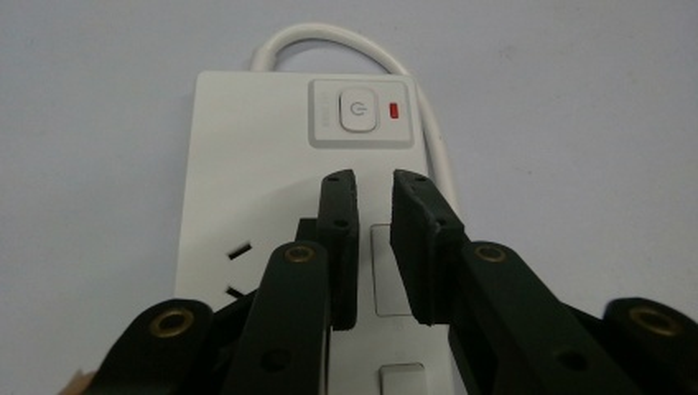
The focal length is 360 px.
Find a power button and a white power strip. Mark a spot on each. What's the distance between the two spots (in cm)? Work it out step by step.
Power button: at (358, 97), depth ≈ 13.4 cm
White power strip: at (287, 127), depth ≈ 13.0 cm
Difference across the image ≈ 2.8 cm
Depth difference = 13.4 - 13.0 = 0.4 cm
Total distance = sqrt(difference across the image^2 + depth difference^2) = sqrt(2.8^2 + 0.4^2) = 2.8 cm
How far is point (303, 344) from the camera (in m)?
0.053
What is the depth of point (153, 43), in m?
0.164
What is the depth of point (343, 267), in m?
0.079
